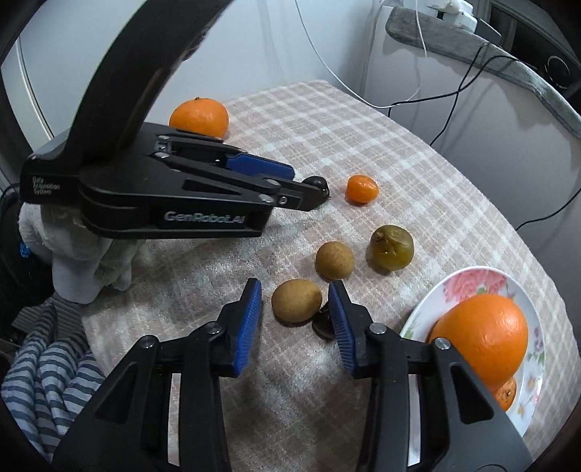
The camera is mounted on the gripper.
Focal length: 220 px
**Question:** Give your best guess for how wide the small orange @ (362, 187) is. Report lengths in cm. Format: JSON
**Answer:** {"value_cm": 2.8}

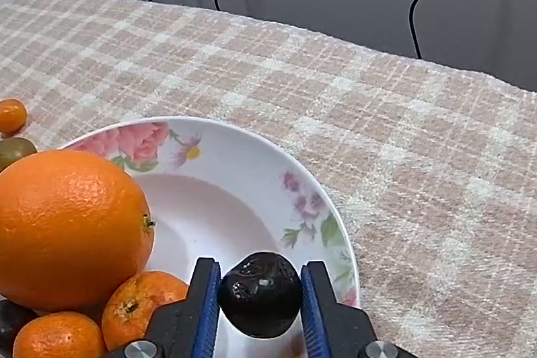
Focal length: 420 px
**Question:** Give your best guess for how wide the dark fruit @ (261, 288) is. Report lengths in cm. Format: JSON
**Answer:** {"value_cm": 2.4}

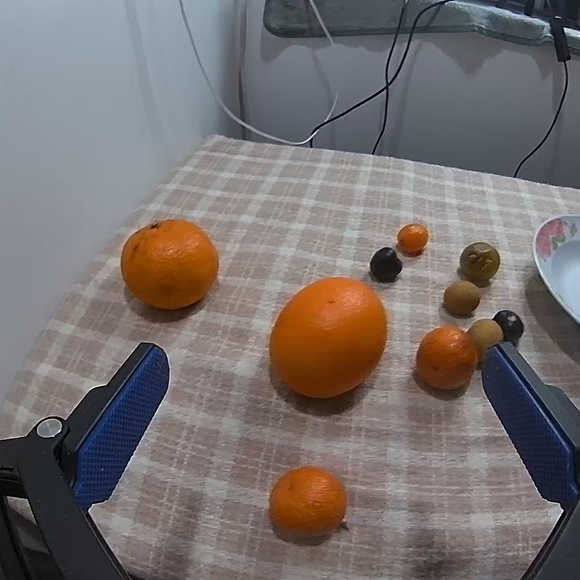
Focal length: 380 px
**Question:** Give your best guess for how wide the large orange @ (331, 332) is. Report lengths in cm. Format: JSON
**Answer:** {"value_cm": 6.1}

